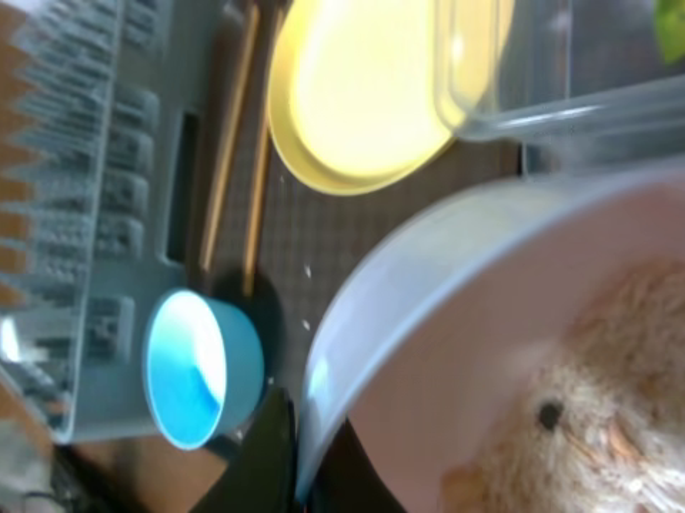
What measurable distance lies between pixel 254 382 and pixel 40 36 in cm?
65.0

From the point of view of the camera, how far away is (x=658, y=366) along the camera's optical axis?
12.5 centimetres

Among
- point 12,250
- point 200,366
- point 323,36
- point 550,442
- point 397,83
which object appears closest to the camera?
point 550,442

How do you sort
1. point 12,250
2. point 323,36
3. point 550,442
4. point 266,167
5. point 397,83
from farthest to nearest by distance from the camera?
point 12,250 → point 266,167 → point 323,36 → point 397,83 → point 550,442

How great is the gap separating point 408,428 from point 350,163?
223 millimetres

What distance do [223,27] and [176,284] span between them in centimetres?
25.1

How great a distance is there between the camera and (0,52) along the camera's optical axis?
0.81 meters

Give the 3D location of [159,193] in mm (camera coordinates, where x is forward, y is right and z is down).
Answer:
(414, -170, -59)

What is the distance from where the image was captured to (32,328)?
0.51m

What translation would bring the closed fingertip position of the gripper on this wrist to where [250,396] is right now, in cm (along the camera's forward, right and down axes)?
(24.3, -5.9, 7.0)

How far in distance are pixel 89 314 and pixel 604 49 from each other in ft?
1.30

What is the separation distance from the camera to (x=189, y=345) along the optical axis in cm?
40.1

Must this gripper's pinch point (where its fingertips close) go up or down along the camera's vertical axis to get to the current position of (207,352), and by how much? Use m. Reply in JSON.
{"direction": "down", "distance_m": 0.051}

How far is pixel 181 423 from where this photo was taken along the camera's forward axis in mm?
367

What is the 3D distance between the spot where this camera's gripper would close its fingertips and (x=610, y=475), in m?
0.09

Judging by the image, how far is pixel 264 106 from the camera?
0.38m

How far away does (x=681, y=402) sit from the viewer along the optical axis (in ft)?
0.41

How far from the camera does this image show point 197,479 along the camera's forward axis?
411 millimetres

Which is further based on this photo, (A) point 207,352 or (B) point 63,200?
(B) point 63,200

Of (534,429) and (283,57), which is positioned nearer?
(534,429)

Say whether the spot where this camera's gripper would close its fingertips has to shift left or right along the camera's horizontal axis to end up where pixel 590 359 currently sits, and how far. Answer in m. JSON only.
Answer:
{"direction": "right", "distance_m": 0.074}

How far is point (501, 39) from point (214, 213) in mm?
272

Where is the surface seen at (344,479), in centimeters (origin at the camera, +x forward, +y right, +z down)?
(6.5, 0.0, 3.1)

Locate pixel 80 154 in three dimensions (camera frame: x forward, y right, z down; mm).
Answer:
(633, -380, -148)

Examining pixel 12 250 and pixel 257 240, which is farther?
pixel 12 250

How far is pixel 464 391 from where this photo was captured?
0.402 feet

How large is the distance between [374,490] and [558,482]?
8.5 cm
